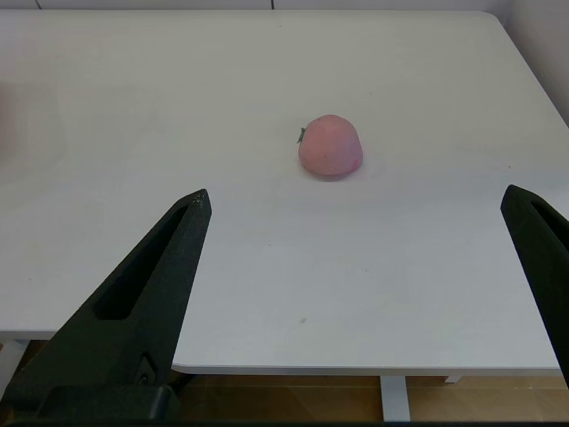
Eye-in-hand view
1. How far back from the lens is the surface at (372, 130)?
Around 457 mm.
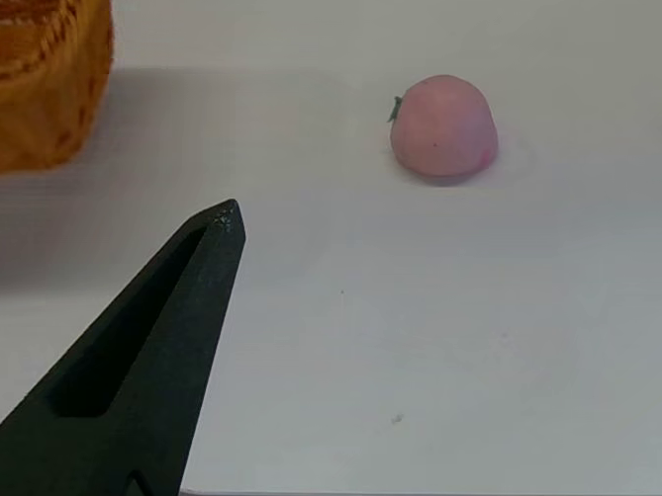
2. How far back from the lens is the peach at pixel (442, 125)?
Around 381 mm.
